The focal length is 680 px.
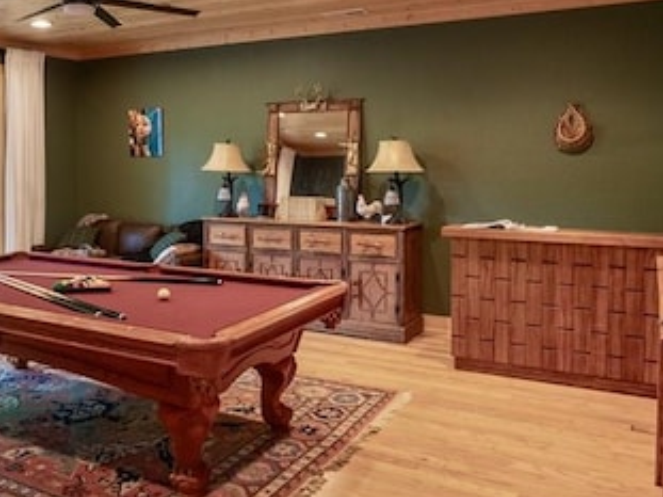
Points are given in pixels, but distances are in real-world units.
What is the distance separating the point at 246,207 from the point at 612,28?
3.19m

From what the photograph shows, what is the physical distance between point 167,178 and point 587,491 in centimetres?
482

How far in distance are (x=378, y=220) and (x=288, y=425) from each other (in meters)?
2.48

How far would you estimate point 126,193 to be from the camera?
276 inches

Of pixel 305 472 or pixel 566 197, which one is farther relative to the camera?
pixel 566 197

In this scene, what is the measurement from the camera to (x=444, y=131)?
5708 mm

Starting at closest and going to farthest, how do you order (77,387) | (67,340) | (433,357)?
(67,340) → (77,387) → (433,357)

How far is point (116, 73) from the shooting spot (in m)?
6.93

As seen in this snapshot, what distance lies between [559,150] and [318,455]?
3.19 metres

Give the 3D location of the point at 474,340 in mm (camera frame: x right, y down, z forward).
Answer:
(931, 600, 4931)

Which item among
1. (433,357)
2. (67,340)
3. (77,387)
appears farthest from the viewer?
(433,357)

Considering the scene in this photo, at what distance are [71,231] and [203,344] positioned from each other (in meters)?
4.85

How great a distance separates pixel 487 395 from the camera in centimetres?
442

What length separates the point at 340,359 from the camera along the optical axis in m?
5.01

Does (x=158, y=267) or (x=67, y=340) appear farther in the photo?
(x=158, y=267)

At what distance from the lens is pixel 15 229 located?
634 centimetres

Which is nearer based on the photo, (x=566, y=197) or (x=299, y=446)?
(x=299, y=446)

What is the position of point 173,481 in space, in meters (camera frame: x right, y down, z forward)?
(-0.68, 0.97, 2.92)

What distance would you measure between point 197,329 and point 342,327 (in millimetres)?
3020

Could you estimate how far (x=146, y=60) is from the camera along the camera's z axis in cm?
675

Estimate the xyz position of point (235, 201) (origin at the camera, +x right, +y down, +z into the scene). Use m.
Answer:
(-0.93, -0.45, 6.42)

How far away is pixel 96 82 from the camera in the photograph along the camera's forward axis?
23.1 ft

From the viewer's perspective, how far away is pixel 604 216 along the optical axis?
538 centimetres
